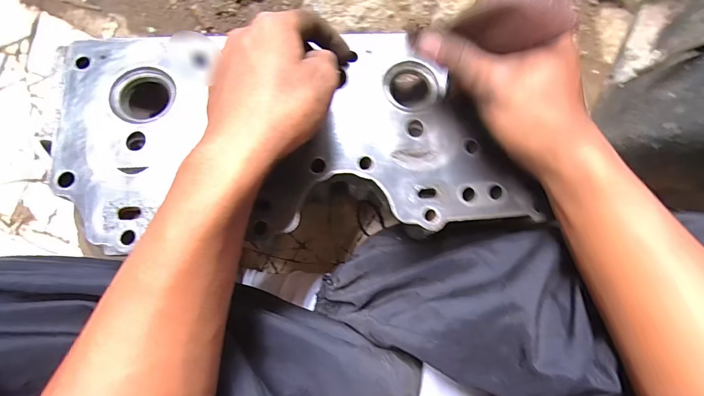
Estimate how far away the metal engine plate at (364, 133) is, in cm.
28.7
